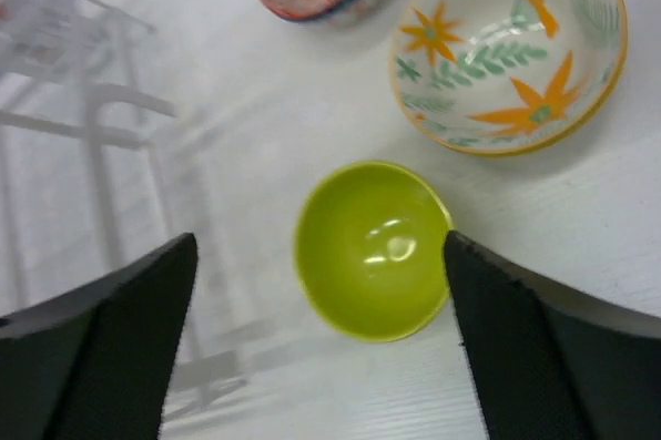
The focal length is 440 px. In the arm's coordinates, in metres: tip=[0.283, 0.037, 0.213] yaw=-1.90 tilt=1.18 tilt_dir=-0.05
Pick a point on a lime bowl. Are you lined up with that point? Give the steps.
Lime bowl: pixel (373, 249)
Spot straight below the gripper: (468, 255)
Offset right in the picture ≈ -0.058 m
Offset up in the picture ≈ 0.005 m
Picture right, in the arm's axes = (cos(yaw), sin(yaw)) = (cos(-1.90), sin(-1.90)) = (-0.323, -0.946)
Picture up, in the arm's axes = (-sin(yaw), cos(yaw)) = (0.946, -0.323)
Move = offset right × picture right + offset up × picture up = -0.058 × (-0.323, -0.946) + 0.005 × (0.946, -0.323) = (0.023, 0.053) m
Goal = tip + move = (0.283, 0.037) + (0.023, 0.053) = (0.306, 0.090) m
Distance to move = √(0.023² + 0.053²) = 0.058 m
Lined up (within 0.02 m)? 0.058 ≥ 0.02, so no
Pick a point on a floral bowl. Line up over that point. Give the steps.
Floral bowl: pixel (509, 41)
Spot straight below the gripper: (468, 255)
Offset right in the picture ≈ 0.044 m
Offset up in the picture ≈ 0.132 m
Picture right, in the arm's axes = (cos(yaw), sin(yaw)) = (cos(-1.90), sin(-1.90)) = (-0.323, -0.946)
Picture up, in the arm's axes = (-sin(yaw), cos(yaw)) = (0.946, -0.323)
Move = offset right × picture right + offset up × picture up = 0.044 × (-0.323, -0.946) + 0.132 × (0.946, -0.323) = (0.111, -0.084) m
Goal = tip + move = (0.283, 0.037) + (0.111, -0.084) = (0.394, -0.047) m
Distance to move = √(0.111² + (-0.084)²) = 0.139 m
Lined up already (within 0.02 m)? 0.139 ≥ 0.02, so no
